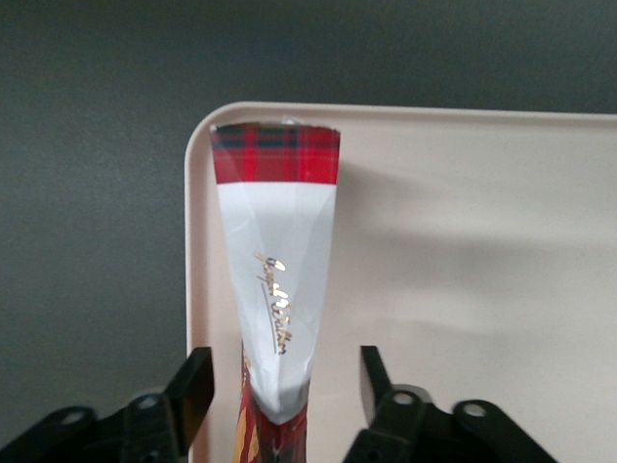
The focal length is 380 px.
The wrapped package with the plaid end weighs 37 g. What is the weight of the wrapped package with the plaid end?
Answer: 37 g
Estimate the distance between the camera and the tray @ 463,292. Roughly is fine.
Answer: 221 millimetres
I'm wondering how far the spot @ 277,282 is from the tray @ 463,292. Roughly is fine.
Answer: 139 millimetres
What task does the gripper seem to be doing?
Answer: Picking up a wrapped package
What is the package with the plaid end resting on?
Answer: It is resting on a pale, cream-coloured tray.
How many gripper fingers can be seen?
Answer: Two gripper fingers can be seen.
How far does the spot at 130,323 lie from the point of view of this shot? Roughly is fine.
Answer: 224 millimetres
